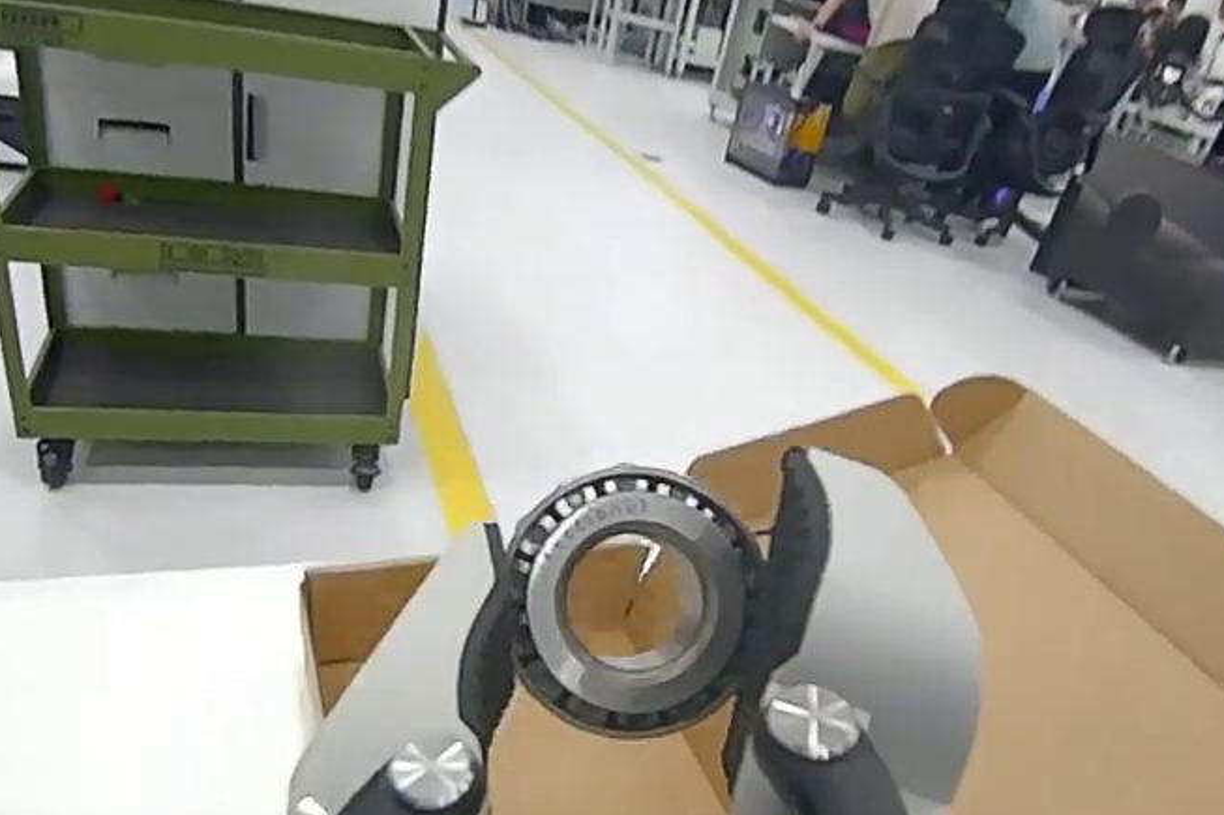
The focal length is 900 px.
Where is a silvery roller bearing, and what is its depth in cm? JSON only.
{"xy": [683, 679], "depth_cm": 12.4}
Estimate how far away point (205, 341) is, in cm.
170.7
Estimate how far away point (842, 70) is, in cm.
370.5
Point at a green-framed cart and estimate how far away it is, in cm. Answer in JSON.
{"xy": [100, 383], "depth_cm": 153.6}
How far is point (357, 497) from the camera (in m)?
1.629
